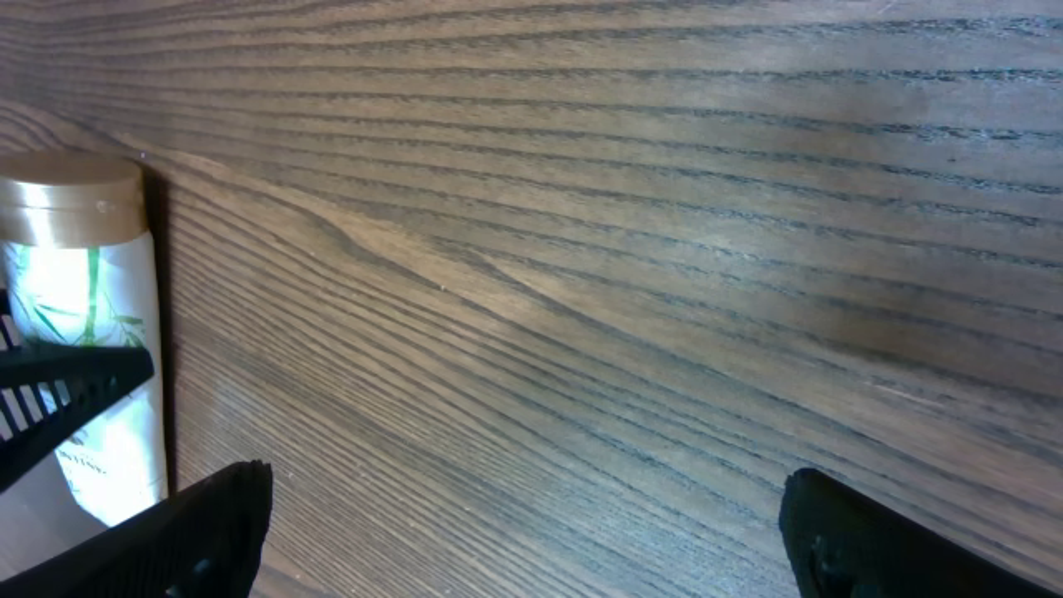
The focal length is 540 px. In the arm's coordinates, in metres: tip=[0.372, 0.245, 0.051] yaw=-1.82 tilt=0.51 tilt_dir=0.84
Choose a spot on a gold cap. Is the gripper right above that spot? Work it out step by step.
Gold cap: at (72, 191)
Spot straight below the gripper: (623, 386)
Gap right in the picture ≈ -0.201 m
Gap up in the picture ≈ 0.051 m
Picture right, in the arm's axes = (cos(yaw), sin(yaw)) = (cos(-1.82), sin(-1.82)) = (-0.247, -0.969)
Picture up, in the arm's axes = (-sin(yaw), cos(yaw)) = (0.969, -0.247)
Move = gap right × picture right + gap up × picture up = -0.201 × (-0.247, -0.969) + 0.051 × (0.969, -0.247) = (0.099, 0.182) m
Target = tip + move = (0.372, 0.245) + (0.099, 0.182) = (0.471, 0.427) m
Length of the move = √(0.099² + 0.182²) = 0.207 m
Lined up (within 0.02 m)? 0.207 ≥ 0.02, so no
